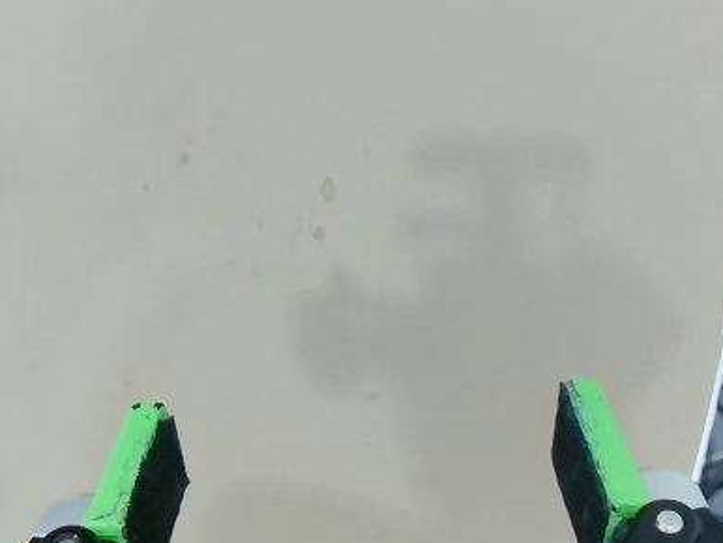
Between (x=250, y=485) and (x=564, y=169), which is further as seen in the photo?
(x=250, y=485)

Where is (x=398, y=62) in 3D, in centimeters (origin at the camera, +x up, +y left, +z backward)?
(10.7, -1.9, -33.5)

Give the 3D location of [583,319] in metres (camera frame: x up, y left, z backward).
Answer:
(-0.026, -0.117, -0.345)

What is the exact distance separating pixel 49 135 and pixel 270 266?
14.8 centimetres

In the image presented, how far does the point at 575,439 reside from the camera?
0.125 metres

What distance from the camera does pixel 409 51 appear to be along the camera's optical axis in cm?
33.4

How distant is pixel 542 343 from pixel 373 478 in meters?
0.117

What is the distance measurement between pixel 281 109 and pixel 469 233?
11.5cm

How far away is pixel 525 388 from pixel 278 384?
13.2cm

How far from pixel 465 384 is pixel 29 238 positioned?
0.844 ft

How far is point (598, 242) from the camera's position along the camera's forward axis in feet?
1.114

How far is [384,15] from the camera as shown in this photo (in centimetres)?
33.3

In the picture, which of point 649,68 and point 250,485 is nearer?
point 649,68

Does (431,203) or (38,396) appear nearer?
(431,203)

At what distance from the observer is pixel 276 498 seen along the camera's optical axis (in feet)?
1.198

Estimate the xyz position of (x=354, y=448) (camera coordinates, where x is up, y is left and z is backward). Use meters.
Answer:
(-0.096, 0.003, -0.359)

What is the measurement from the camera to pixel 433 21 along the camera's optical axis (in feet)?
1.089

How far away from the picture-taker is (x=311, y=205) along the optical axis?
0.346 m

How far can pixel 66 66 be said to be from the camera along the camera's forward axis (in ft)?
1.133

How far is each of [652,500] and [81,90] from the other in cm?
34.7

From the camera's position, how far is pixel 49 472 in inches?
14.67
